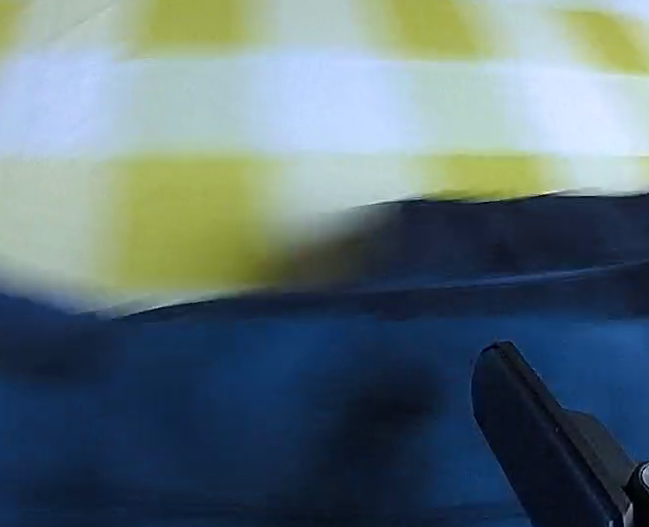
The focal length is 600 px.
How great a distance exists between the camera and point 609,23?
11.53 inches

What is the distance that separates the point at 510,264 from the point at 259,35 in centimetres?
14.1

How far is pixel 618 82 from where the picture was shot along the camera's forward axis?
0.867ft

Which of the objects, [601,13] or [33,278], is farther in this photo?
[601,13]

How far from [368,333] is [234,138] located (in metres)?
0.101

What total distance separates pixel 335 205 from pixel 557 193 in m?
0.087

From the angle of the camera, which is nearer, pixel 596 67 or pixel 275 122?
pixel 275 122

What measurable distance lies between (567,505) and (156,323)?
0.095 meters

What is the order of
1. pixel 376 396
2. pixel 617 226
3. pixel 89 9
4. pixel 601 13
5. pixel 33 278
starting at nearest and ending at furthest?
1. pixel 376 396
2. pixel 33 278
3. pixel 617 226
4. pixel 89 9
5. pixel 601 13

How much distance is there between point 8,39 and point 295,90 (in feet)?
0.422

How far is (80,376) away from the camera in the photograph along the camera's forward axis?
119mm

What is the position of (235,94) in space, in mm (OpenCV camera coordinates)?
(-33, -64, 219)

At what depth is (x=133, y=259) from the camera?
0.585ft

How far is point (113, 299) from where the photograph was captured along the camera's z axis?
170 millimetres

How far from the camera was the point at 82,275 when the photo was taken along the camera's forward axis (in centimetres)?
17.3

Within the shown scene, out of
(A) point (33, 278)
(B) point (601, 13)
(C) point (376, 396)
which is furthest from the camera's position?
(B) point (601, 13)

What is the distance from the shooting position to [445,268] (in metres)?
0.182

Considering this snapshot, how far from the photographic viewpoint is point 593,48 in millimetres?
276

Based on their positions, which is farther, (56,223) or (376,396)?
(56,223)

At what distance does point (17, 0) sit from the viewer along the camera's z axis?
0.235m

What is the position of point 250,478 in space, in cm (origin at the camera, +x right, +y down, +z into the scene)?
(-1.4, 4.4, 11.6)

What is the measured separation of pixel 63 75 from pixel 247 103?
0.076 metres

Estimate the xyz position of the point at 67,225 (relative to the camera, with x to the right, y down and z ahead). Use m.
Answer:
(-0.082, -0.011, 0.181)
